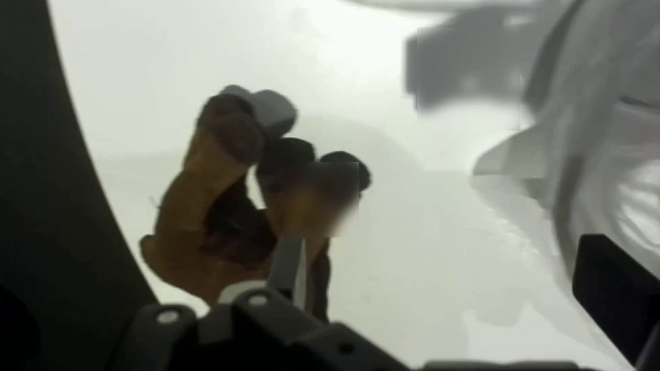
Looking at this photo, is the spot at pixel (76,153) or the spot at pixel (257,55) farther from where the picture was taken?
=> spot at pixel (76,153)
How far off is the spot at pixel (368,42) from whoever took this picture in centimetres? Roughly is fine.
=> 27
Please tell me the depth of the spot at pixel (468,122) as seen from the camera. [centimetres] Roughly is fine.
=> 27
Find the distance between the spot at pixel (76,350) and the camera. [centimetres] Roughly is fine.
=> 172
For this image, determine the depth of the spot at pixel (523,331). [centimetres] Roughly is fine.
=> 33
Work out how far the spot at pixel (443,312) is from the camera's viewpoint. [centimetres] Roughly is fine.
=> 34
